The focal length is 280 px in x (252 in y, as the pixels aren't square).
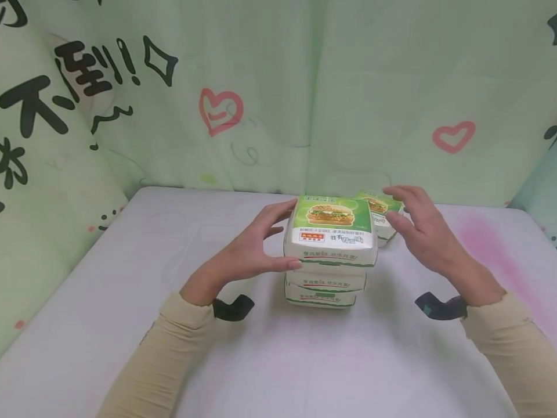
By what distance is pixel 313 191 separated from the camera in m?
0.716

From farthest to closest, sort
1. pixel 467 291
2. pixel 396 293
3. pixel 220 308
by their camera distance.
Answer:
pixel 396 293
pixel 220 308
pixel 467 291

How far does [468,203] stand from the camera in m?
0.700

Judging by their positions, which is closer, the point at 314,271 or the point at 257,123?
the point at 314,271

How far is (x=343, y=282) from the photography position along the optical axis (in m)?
0.397

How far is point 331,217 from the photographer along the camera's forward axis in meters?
0.373

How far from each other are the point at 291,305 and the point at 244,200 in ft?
1.073

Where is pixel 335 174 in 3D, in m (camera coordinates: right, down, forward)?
(0.136, -0.091, 0.662)

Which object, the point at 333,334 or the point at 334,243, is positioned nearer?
the point at 334,243

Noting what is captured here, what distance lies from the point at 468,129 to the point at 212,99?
0.533 m

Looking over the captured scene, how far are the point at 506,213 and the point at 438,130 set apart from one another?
328 mm

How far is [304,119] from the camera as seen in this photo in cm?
57.7

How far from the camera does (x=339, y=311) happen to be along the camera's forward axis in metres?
0.491

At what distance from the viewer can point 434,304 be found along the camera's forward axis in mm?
360

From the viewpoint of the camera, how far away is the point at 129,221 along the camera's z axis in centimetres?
67.2

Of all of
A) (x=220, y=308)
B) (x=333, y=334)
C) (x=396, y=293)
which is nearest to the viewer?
(x=220, y=308)

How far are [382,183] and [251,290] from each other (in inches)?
16.14

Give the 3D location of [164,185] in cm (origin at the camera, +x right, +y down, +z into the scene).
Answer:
(-29.9, -7.0, 76.7)

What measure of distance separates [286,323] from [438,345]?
0.811ft

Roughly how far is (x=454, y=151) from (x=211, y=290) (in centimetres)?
58.5

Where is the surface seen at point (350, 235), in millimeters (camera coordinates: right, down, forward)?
(90, 37, 348)

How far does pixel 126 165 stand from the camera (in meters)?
0.730

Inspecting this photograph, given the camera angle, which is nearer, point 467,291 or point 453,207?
point 467,291
